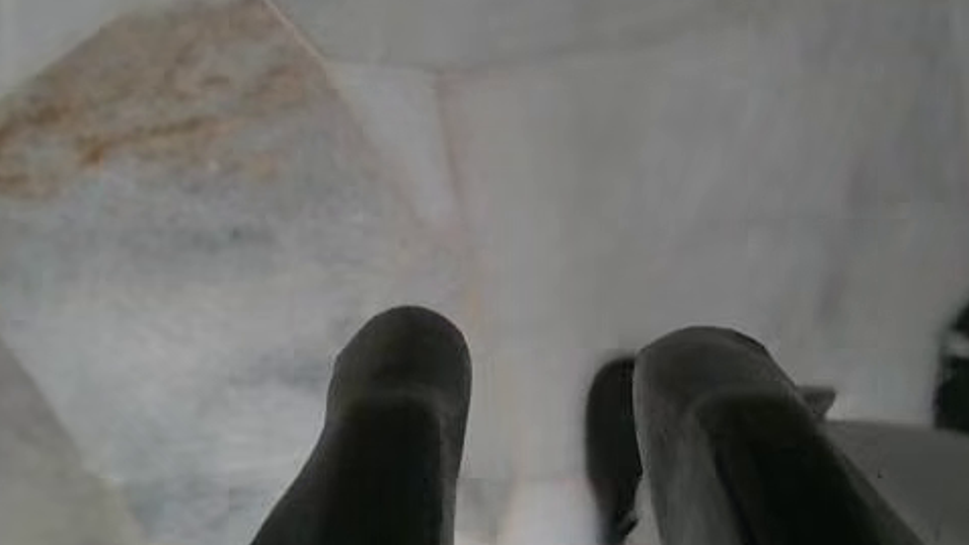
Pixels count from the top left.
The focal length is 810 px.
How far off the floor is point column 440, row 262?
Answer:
0.0 cm
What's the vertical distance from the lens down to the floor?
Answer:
60.9 cm
